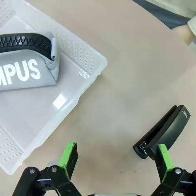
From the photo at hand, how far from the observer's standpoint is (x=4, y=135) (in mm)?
226

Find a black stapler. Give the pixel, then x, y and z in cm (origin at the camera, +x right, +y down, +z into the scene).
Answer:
(162, 133), at (10.2, 5.6, 21.4)

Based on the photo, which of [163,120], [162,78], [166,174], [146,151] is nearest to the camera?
[166,174]

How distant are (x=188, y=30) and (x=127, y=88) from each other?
10.71 inches

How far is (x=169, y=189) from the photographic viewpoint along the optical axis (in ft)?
0.225

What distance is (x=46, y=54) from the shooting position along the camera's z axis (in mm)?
195

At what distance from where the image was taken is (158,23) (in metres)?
0.303

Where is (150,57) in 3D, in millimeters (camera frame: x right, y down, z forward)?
(107, -86, 283)

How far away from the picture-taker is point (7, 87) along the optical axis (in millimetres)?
234

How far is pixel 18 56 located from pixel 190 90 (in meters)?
0.336

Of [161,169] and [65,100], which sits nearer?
[161,169]

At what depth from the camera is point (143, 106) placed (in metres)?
0.263

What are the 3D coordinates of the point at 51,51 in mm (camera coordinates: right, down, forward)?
(-68, -67, 201)

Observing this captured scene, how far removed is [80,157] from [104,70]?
0.539 ft

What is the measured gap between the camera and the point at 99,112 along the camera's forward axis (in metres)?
0.257

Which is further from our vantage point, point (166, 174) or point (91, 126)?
point (91, 126)

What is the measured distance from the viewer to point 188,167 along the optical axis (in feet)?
0.806

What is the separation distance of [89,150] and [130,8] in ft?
1.074
